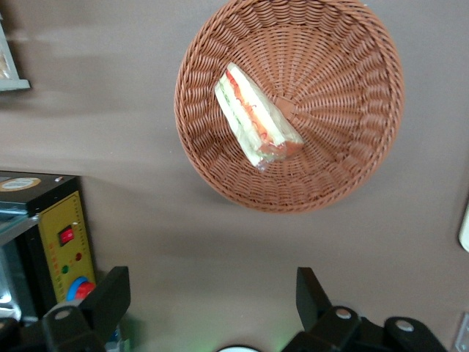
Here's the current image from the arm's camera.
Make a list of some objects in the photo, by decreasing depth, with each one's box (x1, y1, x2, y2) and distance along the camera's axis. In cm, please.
1. black and yellow machine: [0, 171, 96, 323], 42.9 cm
2. brown wicker basket: [174, 0, 404, 213], 38.0 cm
3. wrapped sandwich: [215, 63, 303, 170], 31.8 cm

